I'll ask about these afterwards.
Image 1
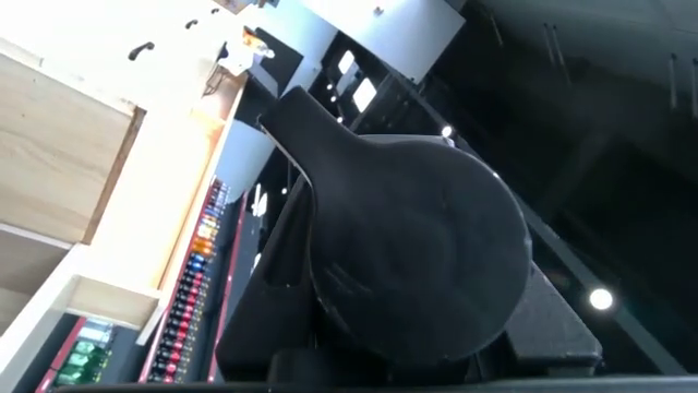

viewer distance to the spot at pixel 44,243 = 608 millimeters
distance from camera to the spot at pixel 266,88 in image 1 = 2003 millimeters
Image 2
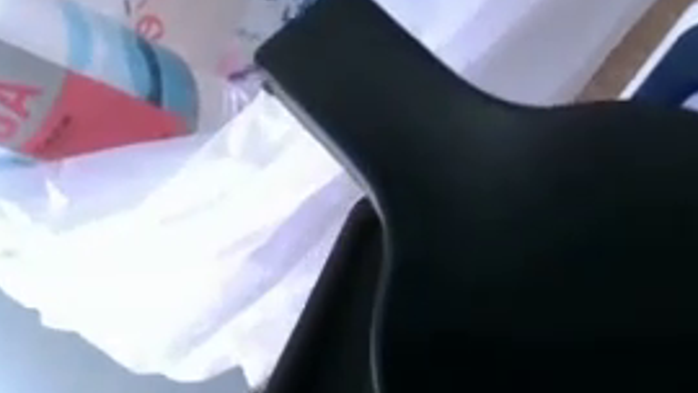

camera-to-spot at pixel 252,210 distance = 241 millimeters
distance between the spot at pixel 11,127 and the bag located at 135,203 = 47 millimeters
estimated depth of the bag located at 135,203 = 244 millimeters
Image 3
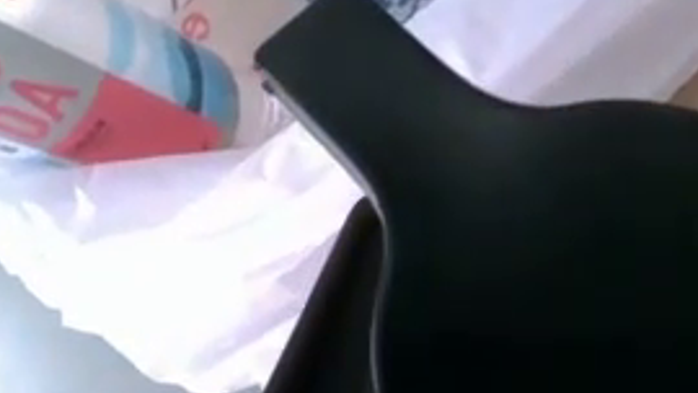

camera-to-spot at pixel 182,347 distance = 283 millimeters
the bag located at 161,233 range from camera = 234 millimeters
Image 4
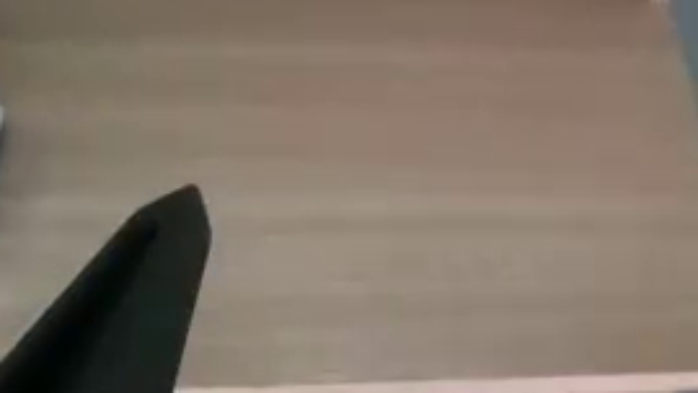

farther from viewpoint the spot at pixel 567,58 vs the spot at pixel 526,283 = the spot at pixel 567,58
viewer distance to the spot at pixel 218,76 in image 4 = 598 millimeters
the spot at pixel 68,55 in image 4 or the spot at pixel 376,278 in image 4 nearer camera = the spot at pixel 376,278 in image 4
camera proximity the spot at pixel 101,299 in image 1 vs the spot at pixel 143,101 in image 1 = the spot at pixel 143,101 in image 1
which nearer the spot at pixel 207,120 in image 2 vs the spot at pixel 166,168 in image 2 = the spot at pixel 166,168 in image 2
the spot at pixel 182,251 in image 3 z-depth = 236 millimeters
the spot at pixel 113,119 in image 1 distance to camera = 544 millimeters
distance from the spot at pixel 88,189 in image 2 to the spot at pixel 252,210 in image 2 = 48 millimeters
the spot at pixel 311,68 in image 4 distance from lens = 606 millimeters
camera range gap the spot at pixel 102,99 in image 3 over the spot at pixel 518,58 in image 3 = 54 millimeters
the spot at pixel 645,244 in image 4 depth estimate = 559 millimeters
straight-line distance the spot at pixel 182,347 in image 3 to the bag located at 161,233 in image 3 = 63 millimeters
